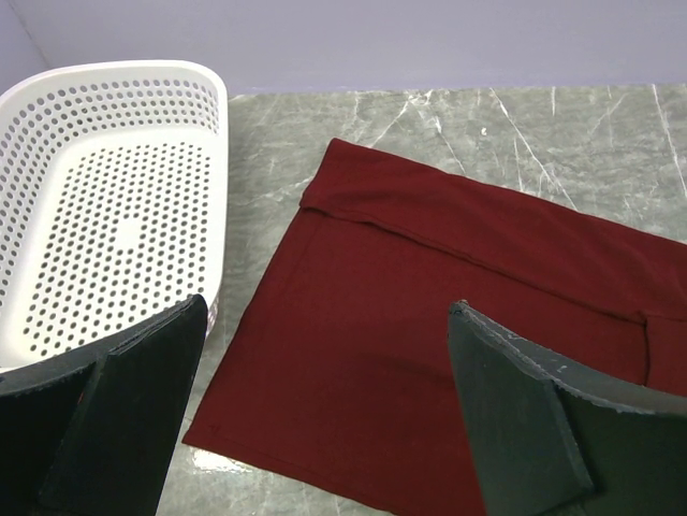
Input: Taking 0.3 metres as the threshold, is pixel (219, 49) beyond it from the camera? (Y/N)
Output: Y
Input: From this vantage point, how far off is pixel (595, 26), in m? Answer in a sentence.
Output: In camera coordinates, pixel (595, 26) has a depth of 0.535 metres.
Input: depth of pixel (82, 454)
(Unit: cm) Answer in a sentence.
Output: The camera sees pixel (82, 454) at a depth of 8.0 centimetres.
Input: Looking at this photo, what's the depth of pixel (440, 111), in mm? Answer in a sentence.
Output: Pixel (440, 111) has a depth from the camera of 565 millimetres.
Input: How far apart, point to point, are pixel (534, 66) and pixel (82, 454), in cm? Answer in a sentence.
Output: From pixel (534, 66) to pixel (82, 454) it is 66.5 centimetres.
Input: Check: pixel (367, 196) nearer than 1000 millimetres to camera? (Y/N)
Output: Y
